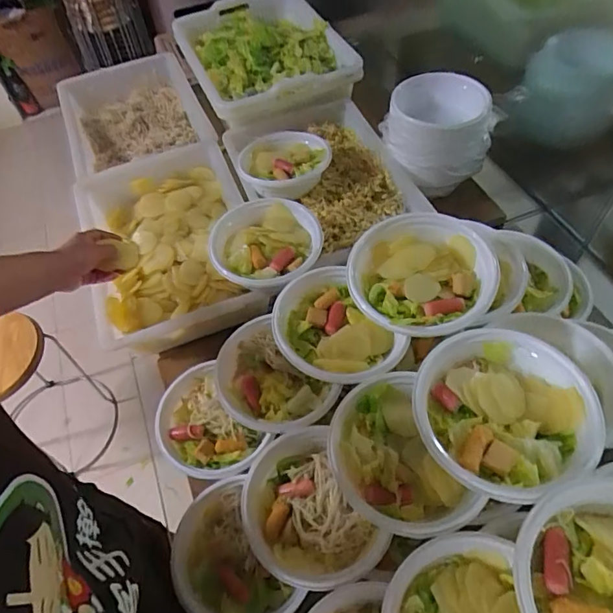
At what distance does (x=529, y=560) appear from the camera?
15.27 inches

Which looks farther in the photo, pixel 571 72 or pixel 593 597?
pixel 571 72

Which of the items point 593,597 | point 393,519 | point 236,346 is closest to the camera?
point 593,597

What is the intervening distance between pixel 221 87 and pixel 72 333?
37.23 inches

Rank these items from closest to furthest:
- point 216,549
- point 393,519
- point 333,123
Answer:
1. point 393,519
2. point 216,549
3. point 333,123

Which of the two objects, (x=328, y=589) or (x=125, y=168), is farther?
(x=125, y=168)

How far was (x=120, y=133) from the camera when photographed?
124.0cm

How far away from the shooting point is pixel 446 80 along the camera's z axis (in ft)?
3.623

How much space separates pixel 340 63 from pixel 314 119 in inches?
28.16

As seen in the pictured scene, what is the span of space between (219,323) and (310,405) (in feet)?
0.805

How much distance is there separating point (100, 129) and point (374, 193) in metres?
0.733

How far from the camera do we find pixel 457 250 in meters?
0.619

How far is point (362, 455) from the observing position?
1.678 ft

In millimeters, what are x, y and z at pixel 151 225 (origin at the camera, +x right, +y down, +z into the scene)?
(-309, -161, 966)

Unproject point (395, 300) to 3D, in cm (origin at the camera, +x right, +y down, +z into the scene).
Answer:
(10.5, -0.7, 56.9)

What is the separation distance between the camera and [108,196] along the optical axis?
106.8 cm

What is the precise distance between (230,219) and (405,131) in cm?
46.1

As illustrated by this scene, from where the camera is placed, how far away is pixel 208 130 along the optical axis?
4.141ft

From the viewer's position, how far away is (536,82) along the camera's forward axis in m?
1.110

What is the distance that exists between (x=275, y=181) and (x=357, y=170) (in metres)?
0.248

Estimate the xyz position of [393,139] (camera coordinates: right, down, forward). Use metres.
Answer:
(0.197, -0.380, 1.100)

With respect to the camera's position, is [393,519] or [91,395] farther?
[91,395]

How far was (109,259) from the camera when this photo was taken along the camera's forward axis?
738mm
